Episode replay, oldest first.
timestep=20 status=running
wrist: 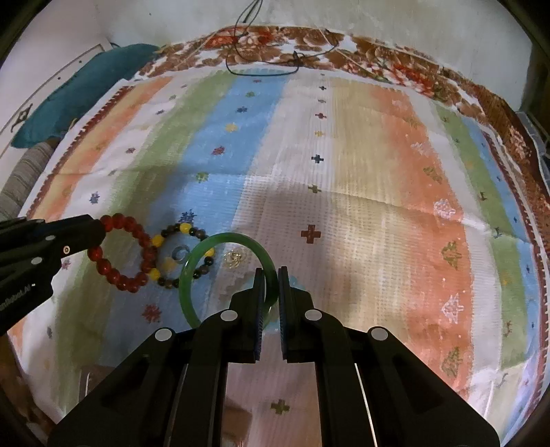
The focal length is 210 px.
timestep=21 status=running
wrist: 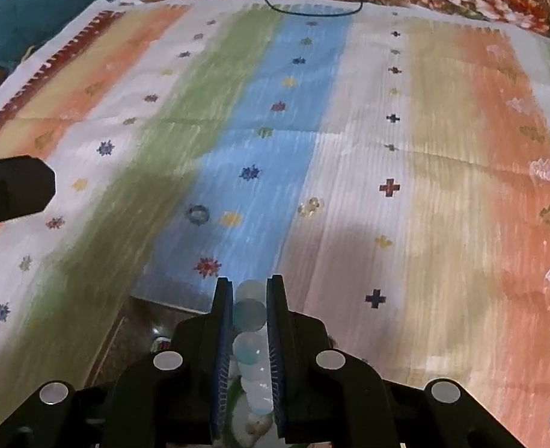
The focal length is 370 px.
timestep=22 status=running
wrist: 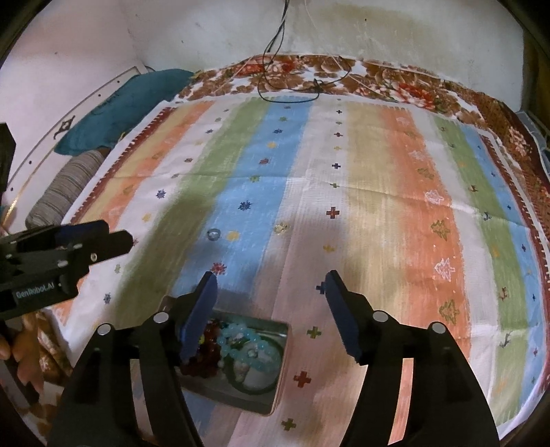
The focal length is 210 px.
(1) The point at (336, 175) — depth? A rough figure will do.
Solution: 35cm
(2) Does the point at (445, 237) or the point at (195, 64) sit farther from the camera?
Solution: The point at (195, 64)
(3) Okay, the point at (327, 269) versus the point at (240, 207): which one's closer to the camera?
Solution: The point at (327, 269)
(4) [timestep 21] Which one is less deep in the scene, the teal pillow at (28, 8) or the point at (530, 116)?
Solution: The point at (530, 116)
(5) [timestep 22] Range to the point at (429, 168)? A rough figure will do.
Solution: 34cm
